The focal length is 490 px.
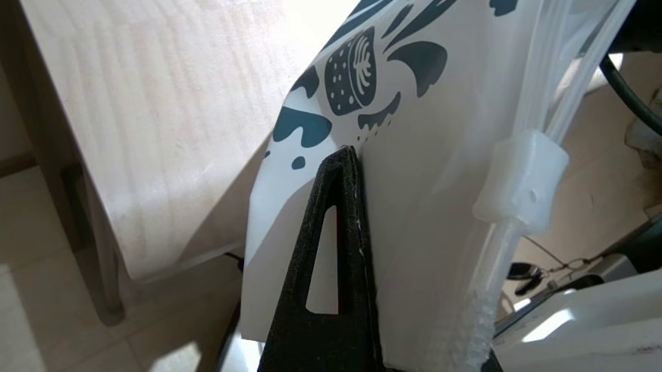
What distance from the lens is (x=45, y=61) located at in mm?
247

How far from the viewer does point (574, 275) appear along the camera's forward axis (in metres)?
0.563

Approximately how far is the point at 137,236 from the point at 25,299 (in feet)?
2.663

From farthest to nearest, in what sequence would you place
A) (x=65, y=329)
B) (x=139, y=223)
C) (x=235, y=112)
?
(x=65, y=329)
(x=235, y=112)
(x=139, y=223)

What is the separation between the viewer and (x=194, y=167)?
0.259 m

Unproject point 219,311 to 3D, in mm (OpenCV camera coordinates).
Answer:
(-231, 258, 1001)

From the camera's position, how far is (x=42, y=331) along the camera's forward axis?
872mm

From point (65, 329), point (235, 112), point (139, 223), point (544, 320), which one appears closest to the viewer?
point (139, 223)

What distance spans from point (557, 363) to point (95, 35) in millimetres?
358

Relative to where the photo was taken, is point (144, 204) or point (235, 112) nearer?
point (144, 204)

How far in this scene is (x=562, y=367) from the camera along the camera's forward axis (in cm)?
33.8

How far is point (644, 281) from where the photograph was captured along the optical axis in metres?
0.408

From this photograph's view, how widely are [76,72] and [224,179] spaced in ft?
0.312

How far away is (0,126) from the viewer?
783 millimetres

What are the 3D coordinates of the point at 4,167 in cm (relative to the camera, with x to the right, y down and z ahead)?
(-62.0, -3.6, 90.1)

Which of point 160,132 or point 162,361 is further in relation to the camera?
point 162,361

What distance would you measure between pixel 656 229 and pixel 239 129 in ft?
1.822

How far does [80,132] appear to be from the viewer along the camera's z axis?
0.241m

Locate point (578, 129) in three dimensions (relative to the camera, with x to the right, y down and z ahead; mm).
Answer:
(803, -183, 1628)

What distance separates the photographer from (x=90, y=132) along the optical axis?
0.799 ft

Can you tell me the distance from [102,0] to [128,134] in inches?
3.33

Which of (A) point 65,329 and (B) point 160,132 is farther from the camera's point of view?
(A) point 65,329

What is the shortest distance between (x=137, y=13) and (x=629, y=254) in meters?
0.564
